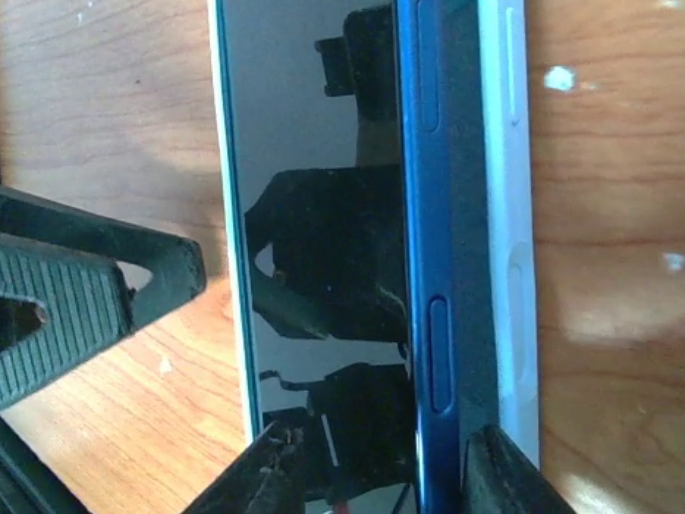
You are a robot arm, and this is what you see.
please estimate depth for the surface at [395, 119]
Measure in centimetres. 8.9 cm
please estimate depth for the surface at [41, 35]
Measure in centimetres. 23.7 cm
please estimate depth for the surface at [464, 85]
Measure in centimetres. 9.6 cm
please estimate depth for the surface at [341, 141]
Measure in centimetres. 10.2 cm
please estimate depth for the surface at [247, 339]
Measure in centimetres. 14.4 cm
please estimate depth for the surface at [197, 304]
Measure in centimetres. 18.0 cm
